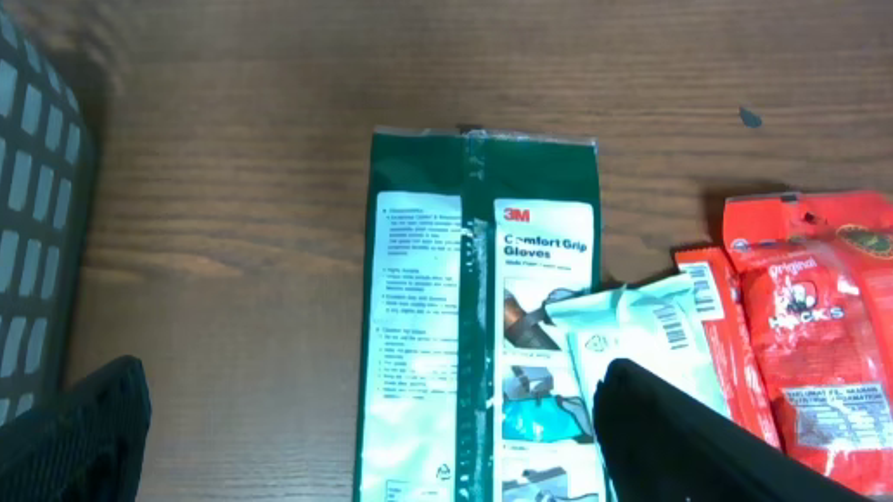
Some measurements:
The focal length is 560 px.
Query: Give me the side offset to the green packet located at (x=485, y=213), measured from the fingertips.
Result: For the green packet located at (x=485, y=213): 7.0 cm to the right.
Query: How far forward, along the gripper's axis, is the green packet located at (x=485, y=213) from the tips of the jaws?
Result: Around 22.3 cm to go.
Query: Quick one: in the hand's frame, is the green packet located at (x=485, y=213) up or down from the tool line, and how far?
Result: The up/down offset of the green packet located at (x=485, y=213) from the tool axis, in the gripper's frame, is 8.7 cm down.
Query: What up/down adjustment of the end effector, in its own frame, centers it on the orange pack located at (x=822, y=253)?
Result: The TCP, moving up or down in the gripper frame to center on the orange pack located at (x=822, y=253), needs to go 9.1 cm down.
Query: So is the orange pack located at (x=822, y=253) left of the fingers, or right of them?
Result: For the orange pack located at (x=822, y=253), it's right.
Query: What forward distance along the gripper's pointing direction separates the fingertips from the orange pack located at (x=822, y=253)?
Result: Approx. 18.7 cm.
